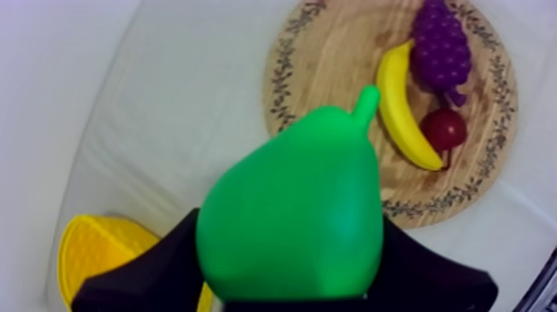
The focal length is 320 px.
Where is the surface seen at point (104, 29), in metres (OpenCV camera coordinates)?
(-0.269, -0.199, 0.413)

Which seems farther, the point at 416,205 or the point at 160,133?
the point at 160,133

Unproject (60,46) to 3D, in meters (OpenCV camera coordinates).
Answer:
(-0.310, -0.159, 0.360)

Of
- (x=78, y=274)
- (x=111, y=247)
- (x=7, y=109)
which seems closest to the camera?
(x=7, y=109)

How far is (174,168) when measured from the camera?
445 millimetres

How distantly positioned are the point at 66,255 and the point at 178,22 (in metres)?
0.383

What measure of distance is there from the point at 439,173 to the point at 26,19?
559 mm

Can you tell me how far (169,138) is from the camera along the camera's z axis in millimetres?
444

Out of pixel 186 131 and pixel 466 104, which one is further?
pixel 186 131

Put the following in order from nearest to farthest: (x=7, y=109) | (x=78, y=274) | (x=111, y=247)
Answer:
(x=7, y=109) → (x=78, y=274) → (x=111, y=247)

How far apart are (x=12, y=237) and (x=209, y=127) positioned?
434 millimetres

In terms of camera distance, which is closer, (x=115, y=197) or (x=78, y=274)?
(x=78, y=274)

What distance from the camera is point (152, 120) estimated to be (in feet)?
1.474

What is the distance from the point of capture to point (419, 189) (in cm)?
36.5

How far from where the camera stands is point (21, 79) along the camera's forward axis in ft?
1.062

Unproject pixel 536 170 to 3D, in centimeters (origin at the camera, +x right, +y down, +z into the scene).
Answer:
(34.9, 1.7, 32.8)

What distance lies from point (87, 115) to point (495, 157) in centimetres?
62.3

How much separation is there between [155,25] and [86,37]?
0.364ft

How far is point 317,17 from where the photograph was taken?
0.376 metres

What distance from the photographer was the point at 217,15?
0.416m

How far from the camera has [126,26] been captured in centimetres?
45.0

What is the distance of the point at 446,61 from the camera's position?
307mm

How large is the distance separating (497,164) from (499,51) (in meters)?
0.146
